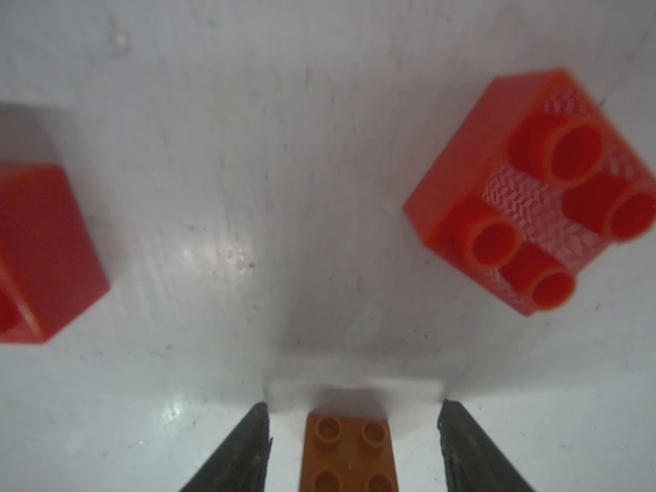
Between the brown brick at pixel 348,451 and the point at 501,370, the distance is 58 mm.
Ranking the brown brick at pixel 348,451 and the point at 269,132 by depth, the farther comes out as the brown brick at pixel 348,451.
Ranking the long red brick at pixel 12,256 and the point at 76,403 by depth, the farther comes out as the point at 76,403.
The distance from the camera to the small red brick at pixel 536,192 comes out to 51 mm.
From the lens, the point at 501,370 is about 93 mm away.
